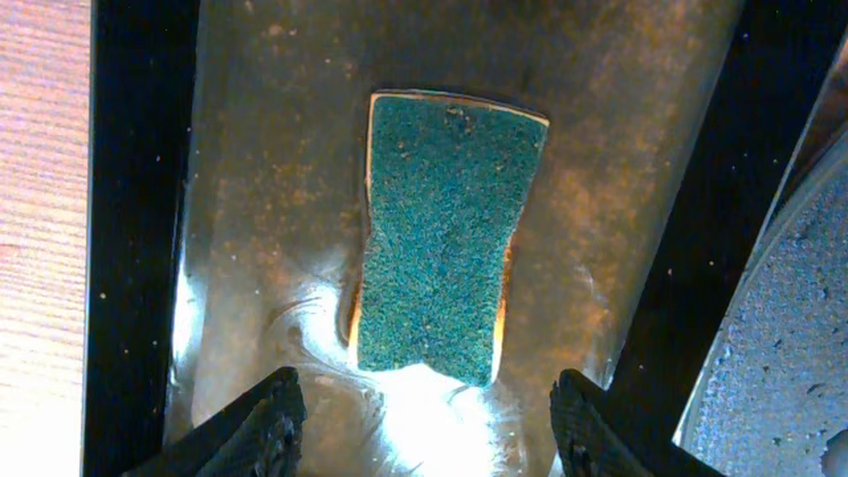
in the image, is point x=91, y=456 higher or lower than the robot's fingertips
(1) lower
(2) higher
(1)
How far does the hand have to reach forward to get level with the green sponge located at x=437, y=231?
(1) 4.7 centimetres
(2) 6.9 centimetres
(1)
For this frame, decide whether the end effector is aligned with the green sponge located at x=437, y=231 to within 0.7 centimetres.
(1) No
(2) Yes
(1)
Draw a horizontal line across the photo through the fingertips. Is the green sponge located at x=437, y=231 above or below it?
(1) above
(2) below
(1)
